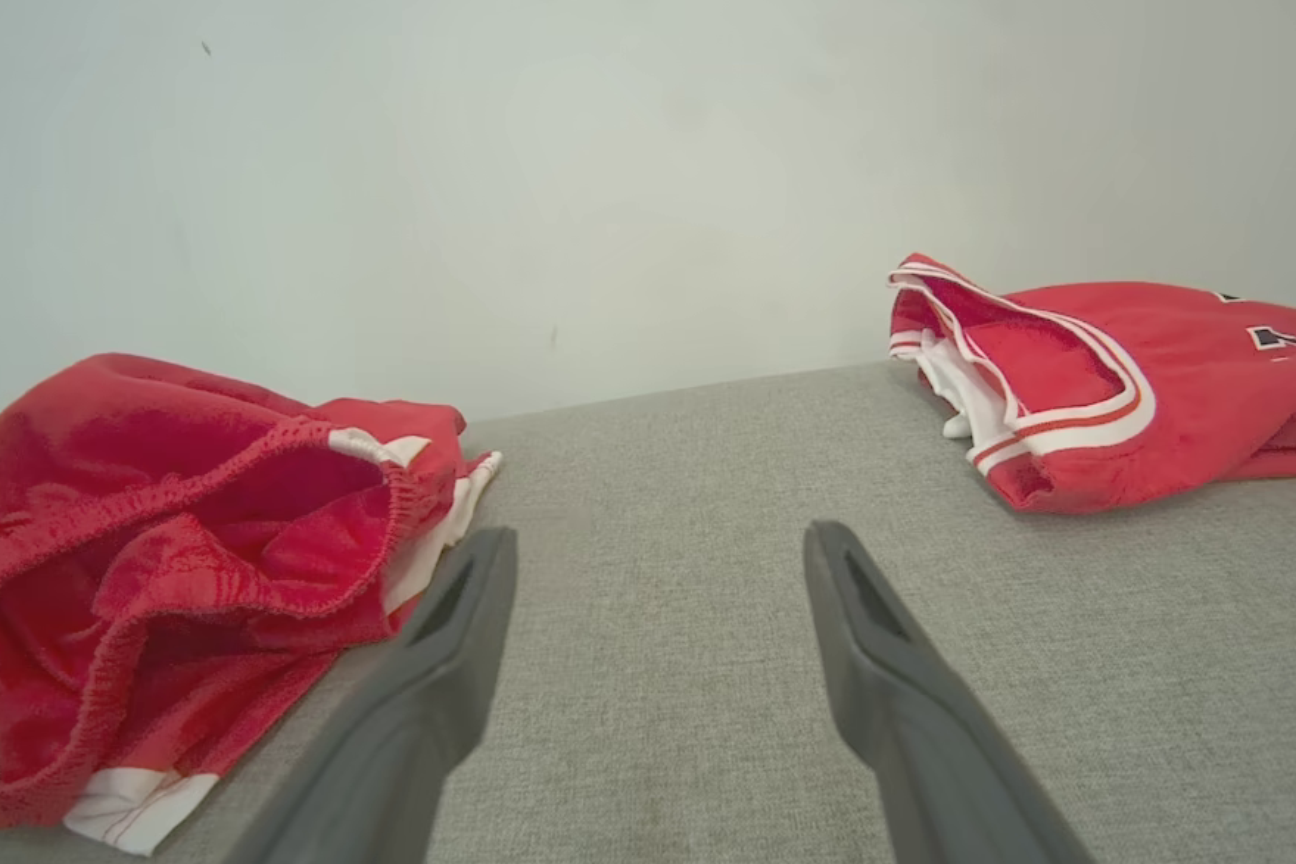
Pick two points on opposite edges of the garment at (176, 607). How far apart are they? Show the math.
True span: about 12.0 cm
Edge pixels: (2, 412), (276, 718)
Apparent span = sqrt((276 - 2)^2 + (718 - 412)^2) = 411 px
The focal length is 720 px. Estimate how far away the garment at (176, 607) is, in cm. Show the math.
Depth = focal length * true span / apparent span = 720 * 12.0 / 411 = 21.0 cm
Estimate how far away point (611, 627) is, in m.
0.252
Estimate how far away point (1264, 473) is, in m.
0.274
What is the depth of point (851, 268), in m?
0.564
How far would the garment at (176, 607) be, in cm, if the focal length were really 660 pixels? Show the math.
Depth = focal length * true span / apparent span = 660 * 12.0 / 411 = 19.3 cm
